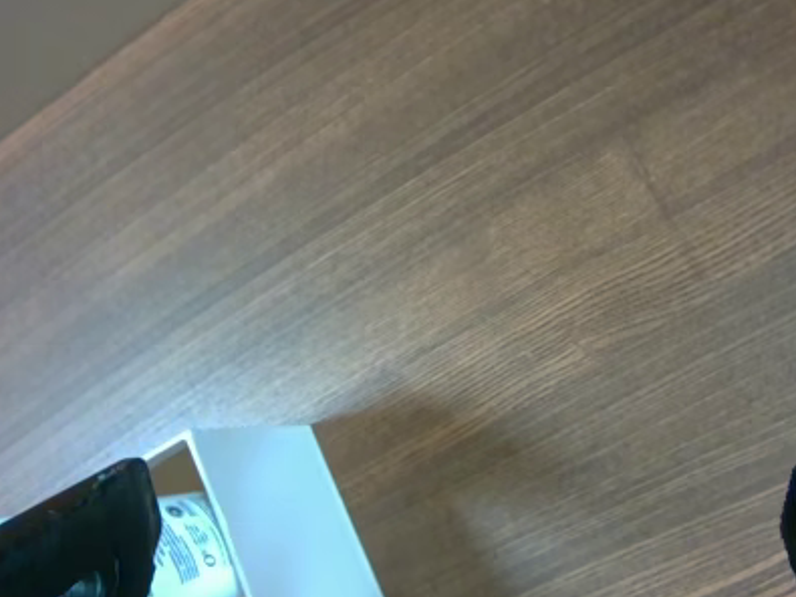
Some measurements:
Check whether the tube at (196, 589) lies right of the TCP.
no
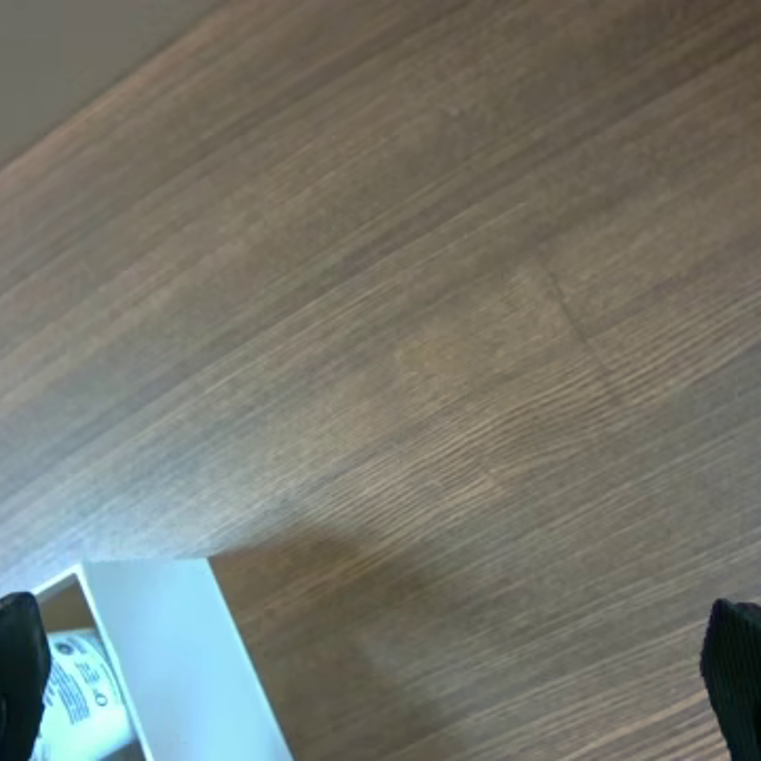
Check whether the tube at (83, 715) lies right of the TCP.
no
